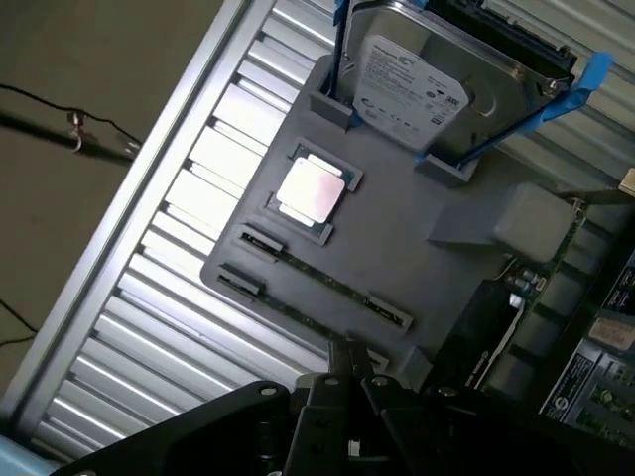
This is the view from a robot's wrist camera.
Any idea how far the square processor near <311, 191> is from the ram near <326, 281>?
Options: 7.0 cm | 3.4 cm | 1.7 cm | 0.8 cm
7.0 cm
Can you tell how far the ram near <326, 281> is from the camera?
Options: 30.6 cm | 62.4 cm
30.6 cm
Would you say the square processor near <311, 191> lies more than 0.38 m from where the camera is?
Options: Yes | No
No
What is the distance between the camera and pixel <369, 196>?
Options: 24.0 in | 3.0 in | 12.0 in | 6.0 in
12.0 in
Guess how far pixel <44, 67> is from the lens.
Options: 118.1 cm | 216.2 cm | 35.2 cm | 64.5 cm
118.1 cm
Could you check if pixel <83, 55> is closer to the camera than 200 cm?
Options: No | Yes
Yes
